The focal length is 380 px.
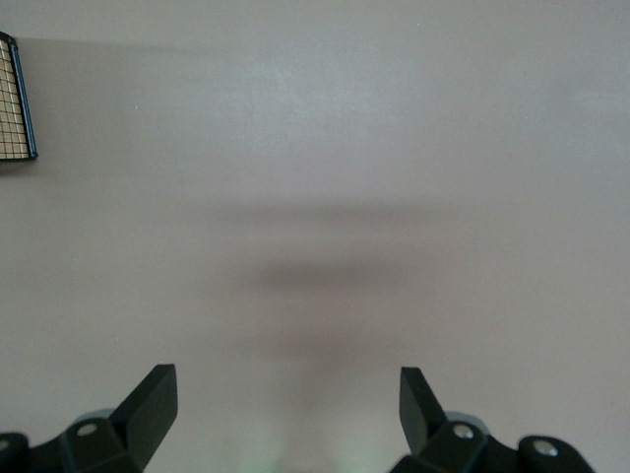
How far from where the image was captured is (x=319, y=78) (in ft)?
1.700

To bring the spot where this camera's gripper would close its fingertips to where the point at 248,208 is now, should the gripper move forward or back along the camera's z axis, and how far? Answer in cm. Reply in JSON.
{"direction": "forward", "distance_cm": 39.5}

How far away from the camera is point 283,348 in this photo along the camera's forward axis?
24.17 inches

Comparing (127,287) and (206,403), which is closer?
(127,287)

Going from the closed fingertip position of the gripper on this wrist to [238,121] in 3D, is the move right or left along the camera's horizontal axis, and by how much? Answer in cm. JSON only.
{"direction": "left", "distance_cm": 9.9}

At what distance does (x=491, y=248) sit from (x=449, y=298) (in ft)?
0.327

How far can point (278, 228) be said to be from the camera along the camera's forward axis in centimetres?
56.7

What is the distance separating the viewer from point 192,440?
0.652 m

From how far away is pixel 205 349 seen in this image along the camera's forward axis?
2.004 feet

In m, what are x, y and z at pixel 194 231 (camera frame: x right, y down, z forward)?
(-0.182, -0.010, 0.564)

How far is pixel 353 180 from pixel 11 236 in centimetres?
51.4

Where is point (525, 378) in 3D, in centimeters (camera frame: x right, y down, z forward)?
(35.2, 23.9, 64.0)

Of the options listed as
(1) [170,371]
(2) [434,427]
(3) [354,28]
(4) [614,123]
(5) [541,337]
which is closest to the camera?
(2) [434,427]

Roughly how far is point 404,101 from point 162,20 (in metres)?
0.339

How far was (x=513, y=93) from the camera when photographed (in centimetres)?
53.0

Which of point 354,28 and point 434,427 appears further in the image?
point 354,28

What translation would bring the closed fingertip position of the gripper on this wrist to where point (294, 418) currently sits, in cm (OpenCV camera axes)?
(-2.8, 24.7, 48.3)

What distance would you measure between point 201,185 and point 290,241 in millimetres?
153

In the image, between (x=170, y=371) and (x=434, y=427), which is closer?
(x=434, y=427)

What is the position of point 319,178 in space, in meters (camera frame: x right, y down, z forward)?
(0.003, -0.085, 0.551)

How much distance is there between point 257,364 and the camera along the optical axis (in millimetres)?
620

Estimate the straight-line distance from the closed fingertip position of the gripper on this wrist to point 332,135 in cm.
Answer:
42.6

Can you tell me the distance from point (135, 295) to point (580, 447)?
31.94 inches

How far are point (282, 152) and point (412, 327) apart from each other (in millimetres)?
342

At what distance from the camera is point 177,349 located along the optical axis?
61.0cm

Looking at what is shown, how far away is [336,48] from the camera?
1.673 ft

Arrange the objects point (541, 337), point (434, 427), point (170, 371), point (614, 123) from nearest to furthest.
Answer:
point (434, 427), point (170, 371), point (614, 123), point (541, 337)
